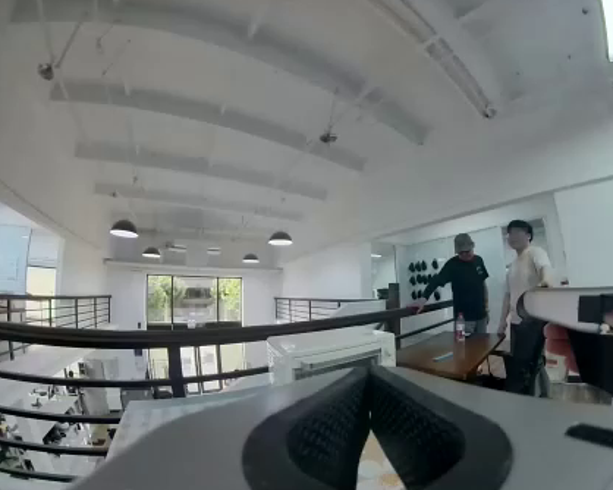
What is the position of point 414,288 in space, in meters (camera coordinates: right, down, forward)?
(2.598, 1.071, 4.878)

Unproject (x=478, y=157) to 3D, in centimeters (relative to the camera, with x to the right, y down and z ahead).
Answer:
(213.5, -117.6, 216.9)

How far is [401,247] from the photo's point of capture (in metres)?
5.233

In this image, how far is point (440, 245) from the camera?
14.325 feet

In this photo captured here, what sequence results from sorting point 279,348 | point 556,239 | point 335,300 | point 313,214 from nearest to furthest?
1. point 279,348
2. point 556,239
3. point 335,300
4. point 313,214

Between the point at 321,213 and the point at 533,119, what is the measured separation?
15.312 ft

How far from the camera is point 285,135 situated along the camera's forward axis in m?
3.527

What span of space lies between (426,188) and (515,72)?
1951 millimetres

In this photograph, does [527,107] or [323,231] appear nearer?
[527,107]

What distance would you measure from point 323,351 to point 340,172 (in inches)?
168.94

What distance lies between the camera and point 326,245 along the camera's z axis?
17.267ft

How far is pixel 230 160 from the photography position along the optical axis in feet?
14.124

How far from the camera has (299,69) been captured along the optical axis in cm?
212.9

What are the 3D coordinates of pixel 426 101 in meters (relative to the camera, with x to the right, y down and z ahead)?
(1.494, -1.973, 2.383)

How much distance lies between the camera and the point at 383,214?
370.2 cm

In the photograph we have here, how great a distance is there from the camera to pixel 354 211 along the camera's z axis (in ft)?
14.653

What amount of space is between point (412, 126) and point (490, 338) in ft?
10.058

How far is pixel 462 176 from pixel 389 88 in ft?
4.944

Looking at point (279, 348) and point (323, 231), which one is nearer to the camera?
point (279, 348)

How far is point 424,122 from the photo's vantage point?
2.751m

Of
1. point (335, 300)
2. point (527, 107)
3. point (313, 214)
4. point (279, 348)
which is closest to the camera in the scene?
point (279, 348)

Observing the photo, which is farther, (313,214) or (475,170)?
(313,214)

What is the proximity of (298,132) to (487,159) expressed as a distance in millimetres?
2870
